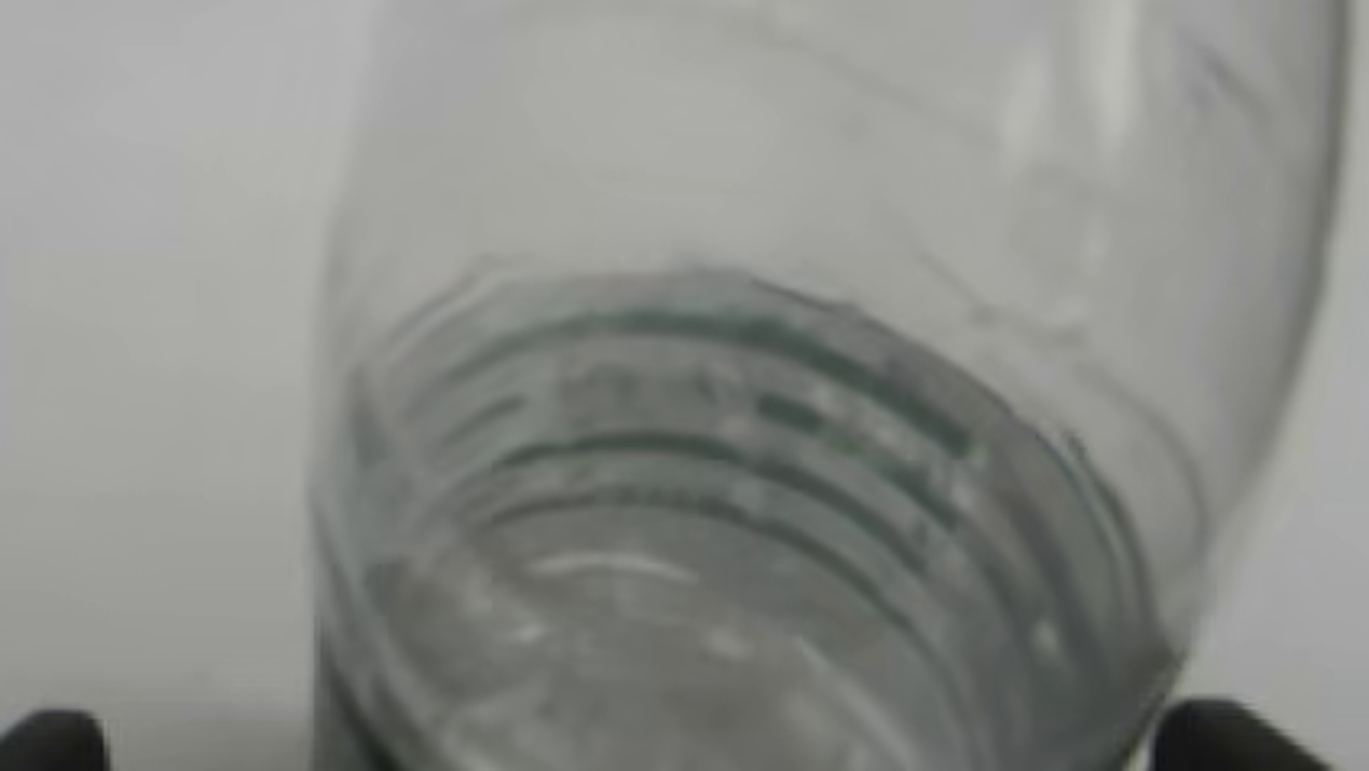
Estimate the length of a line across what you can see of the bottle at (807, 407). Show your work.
Real span ≈ 14.6 cm
Edge pixels: (322, 404), (1280, 411)
Span in pixels = √((1280 - 322)² + (411 - 404)²) = 958 px
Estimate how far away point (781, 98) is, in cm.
29.8
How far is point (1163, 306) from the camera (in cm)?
26.4
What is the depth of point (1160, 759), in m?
0.12
